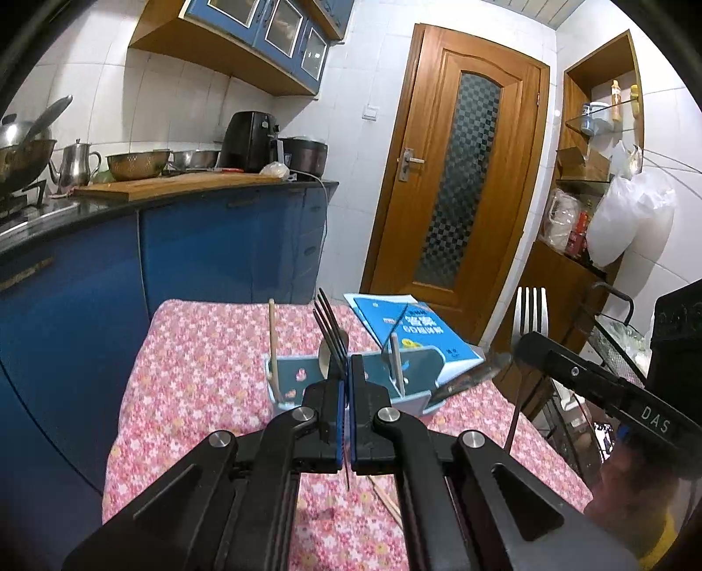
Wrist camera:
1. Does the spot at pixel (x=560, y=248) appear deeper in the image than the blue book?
yes
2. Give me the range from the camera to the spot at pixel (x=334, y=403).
approx. 3.4 inches
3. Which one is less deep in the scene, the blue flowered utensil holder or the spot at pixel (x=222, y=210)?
the blue flowered utensil holder
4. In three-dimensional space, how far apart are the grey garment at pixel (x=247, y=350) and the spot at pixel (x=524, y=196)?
The camera can't see the grey garment from here.
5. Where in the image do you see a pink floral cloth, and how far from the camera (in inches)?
(x=198, y=374), 12.4 inches
